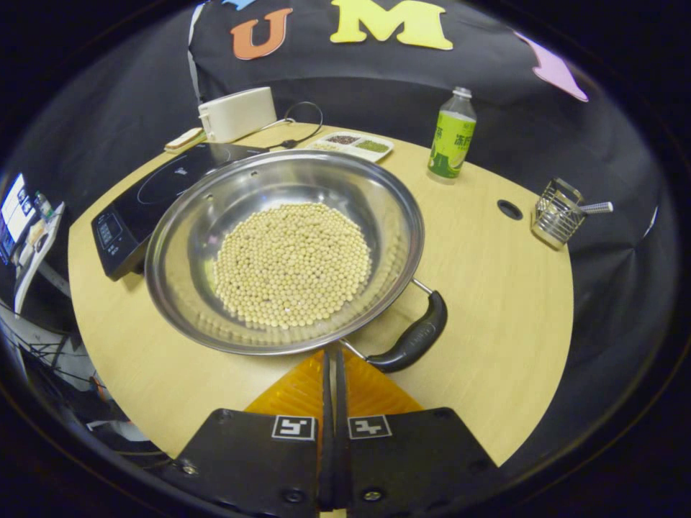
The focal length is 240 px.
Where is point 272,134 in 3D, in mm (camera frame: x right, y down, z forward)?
(-196, -398, 531)

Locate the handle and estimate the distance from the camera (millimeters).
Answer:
(414, 337), 147 millimeters

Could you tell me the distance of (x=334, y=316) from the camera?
19.6 cm

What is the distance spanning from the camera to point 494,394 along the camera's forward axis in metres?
0.153

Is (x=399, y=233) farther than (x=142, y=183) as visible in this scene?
No

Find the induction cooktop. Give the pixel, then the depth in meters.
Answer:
[155,202], 0.269 meters

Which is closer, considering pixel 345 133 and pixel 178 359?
pixel 178 359

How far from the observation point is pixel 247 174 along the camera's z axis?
250 mm

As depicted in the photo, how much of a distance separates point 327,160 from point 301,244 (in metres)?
0.119

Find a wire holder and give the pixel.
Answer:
(556, 216)

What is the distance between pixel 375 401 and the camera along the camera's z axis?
8.6 cm

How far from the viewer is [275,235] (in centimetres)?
25.0

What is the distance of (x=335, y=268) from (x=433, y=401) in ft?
0.579

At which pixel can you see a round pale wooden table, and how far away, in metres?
[499,288], 0.234 metres

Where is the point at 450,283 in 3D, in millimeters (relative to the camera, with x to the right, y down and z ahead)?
(120, 30, 242)

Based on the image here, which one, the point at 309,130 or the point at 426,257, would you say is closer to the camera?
the point at 426,257

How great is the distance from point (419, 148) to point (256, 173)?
411 millimetres

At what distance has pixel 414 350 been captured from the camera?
0.142 m

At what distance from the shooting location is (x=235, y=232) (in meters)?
0.248

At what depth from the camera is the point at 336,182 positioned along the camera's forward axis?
25.8cm

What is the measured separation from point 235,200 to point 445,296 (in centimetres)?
27.6

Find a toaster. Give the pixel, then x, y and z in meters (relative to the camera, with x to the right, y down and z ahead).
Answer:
[236,113], at (-0.278, -0.444, 0.443)

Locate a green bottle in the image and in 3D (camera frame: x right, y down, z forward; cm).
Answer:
(450, 135), at (17.4, -22.5, 29.3)
